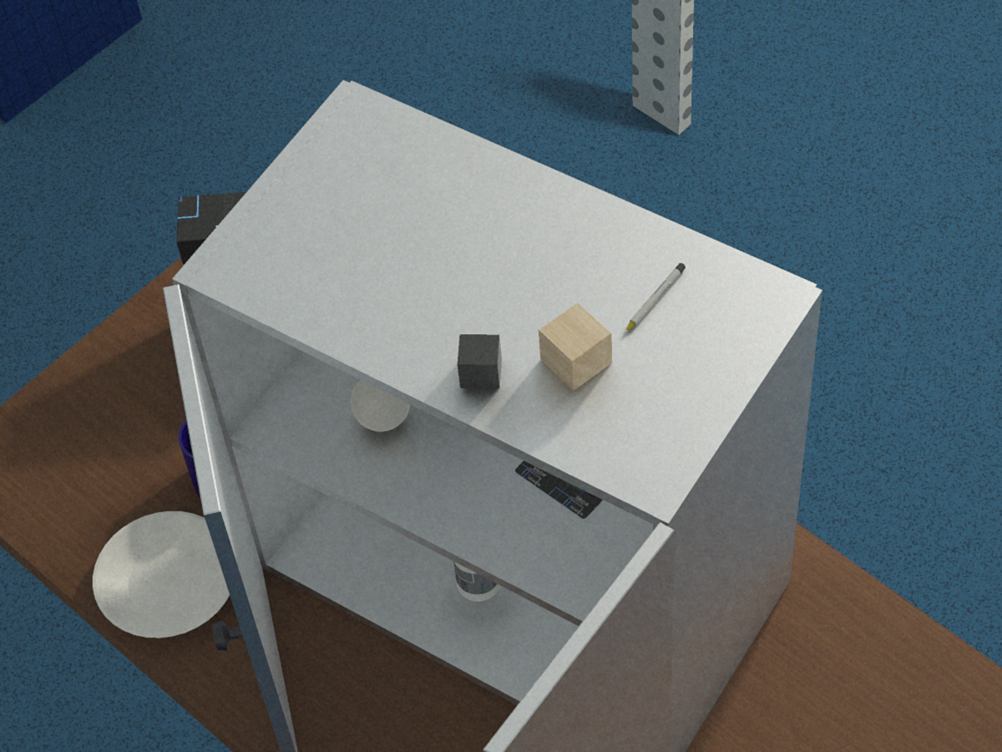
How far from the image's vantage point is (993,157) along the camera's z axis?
375.1 cm

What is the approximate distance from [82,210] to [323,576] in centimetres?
169.4

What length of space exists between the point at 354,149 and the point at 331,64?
203.9cm

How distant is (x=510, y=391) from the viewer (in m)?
1.802

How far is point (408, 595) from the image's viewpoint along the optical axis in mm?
2255

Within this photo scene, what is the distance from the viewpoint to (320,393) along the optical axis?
210.9cm

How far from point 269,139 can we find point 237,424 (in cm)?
184.6

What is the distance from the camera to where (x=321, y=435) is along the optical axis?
81.92 inches

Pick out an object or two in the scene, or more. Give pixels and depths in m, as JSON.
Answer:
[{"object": "plate", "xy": [159, 576], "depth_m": 2.298}, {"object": "ball", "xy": [377, 408], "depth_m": 2.037}]

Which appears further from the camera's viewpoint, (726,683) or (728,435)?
(726,683)

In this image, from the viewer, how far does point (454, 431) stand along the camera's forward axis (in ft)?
6.808

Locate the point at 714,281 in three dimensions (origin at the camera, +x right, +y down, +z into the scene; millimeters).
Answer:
(183, -81, 1855)

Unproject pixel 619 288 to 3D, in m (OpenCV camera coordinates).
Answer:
(0.101, -0.075, 1.856)

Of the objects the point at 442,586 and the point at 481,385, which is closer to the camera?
the point at 481,385

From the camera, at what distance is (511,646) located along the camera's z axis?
7.265 feet

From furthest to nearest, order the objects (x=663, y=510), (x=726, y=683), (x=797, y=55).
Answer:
(x=797, y=55) → (x=726, y=683) → (x=663, y=510)

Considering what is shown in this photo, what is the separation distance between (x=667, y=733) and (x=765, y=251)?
5.775 feet

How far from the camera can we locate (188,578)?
90.34 inches
